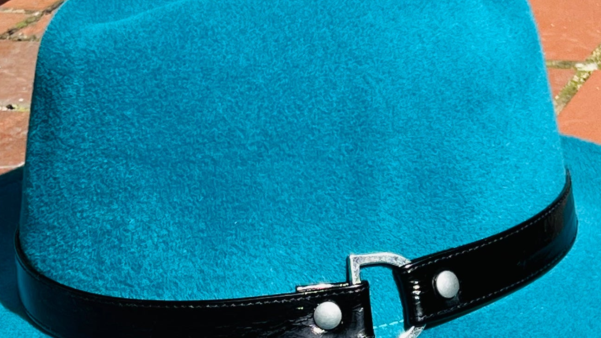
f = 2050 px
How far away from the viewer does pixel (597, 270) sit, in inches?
Approximately 31.0 inches

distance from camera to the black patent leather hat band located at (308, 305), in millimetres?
Approximately 728 millimetres

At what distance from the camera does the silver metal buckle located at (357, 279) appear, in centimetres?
Approximately 72.7 centimetres

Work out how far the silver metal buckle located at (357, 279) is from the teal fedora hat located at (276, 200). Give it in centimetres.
Approximately 4.0 centimetres

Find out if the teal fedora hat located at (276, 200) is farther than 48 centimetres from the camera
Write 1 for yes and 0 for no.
1

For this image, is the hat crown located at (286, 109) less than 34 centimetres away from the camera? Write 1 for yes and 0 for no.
0

